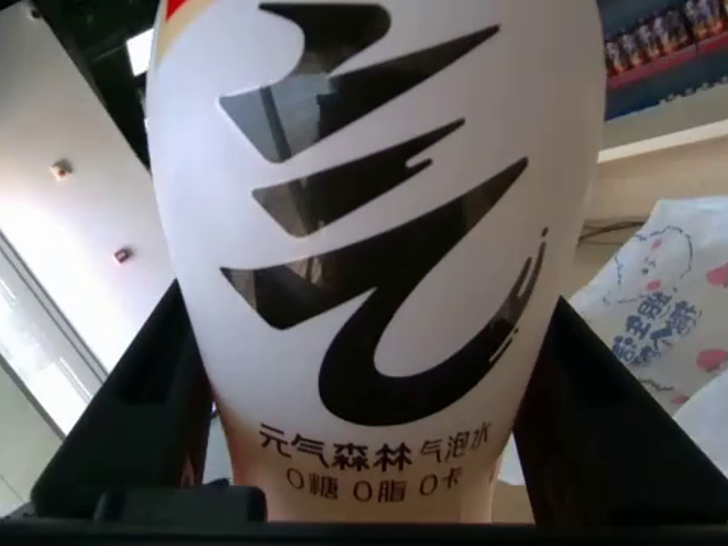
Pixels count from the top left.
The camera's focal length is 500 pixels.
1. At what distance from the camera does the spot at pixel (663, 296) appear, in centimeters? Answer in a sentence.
The distance from the camera to the spot at pixel (663, 296) is 54.6 cm.
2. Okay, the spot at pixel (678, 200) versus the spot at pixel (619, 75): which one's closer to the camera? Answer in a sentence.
Of the spot at pixel (619, 75) and the spot at pixel (678, 200), the one nearer the lens is the spot at pixel (678, 200).
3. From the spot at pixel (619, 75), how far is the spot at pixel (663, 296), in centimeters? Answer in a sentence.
The distance from the spot at pixel (619, 75) to the spot at pixel (663, 296) is 183.5 cm.
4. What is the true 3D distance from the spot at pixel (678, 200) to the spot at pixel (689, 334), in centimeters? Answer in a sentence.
The real-world distance between the spot at pixel (678, 200) and the spot at pixel (689, 334) is approximately 15.2 cm.
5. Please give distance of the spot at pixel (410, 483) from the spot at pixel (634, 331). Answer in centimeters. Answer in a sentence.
The spot at pixel (634, 331) lies at a distance from the spot at pixel (410, 483) of about 56.0 cm.
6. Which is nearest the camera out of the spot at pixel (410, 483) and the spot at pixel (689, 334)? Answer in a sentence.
In the comparison between the spot at pixel (410, 483) and the spot at pixel (689, 334), the closer to the camera is the spot at pixel (410, 483).
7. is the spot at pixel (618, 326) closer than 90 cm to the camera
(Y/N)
Y
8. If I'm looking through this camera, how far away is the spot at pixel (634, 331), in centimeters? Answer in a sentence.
As far as I can tell, the spot at pixel (634, 331) is 56.5 cm from the camera.
